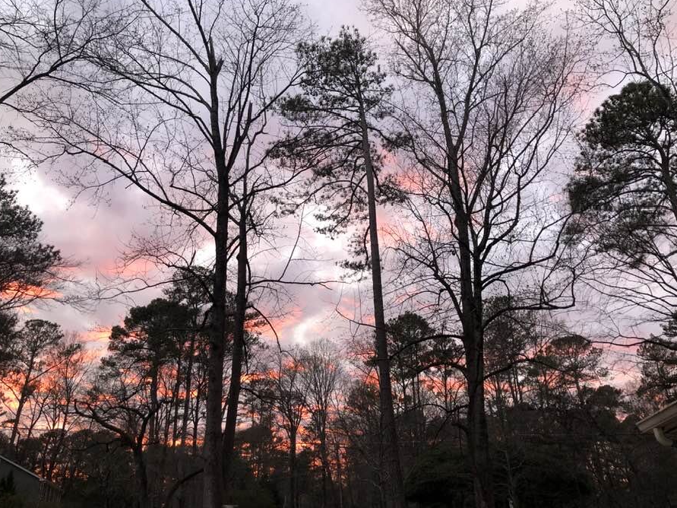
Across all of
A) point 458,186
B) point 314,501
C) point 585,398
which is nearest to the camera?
point 458,186

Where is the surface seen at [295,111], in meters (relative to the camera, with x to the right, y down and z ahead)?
(-0.93, -3.12, 10.59)

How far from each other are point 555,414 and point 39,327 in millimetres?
25053

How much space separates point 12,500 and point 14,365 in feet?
44.0

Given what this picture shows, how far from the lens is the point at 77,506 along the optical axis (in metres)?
27.0

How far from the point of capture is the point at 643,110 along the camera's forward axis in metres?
11.9

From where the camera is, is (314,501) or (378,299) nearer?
(378,299)

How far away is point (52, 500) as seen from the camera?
17290 millimetres

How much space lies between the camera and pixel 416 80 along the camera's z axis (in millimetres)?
9445

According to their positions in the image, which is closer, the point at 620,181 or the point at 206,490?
the point at 206,490

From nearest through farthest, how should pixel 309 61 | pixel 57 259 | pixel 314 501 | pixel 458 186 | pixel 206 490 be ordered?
pixel 206 490 → pixel 458 186 → pixel 309 61 → pixel 57 259 → pixel 314 501

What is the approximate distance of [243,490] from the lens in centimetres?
2974

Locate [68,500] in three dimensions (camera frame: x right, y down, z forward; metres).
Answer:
(-15.96, 14.54, 28.84)

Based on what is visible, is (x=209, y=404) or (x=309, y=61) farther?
(x=309, y=61)

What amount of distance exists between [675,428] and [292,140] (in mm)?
8459

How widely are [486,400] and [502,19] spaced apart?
1543 cm

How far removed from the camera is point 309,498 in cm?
4313

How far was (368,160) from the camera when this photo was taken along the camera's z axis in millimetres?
10433

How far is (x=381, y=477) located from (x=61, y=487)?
2218 centimetres

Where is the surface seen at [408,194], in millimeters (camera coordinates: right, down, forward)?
(1352, -1154, 9344)

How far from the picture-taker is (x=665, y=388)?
13.5 meters

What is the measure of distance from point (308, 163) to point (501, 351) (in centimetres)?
583

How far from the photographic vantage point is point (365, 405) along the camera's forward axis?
70.6 feet
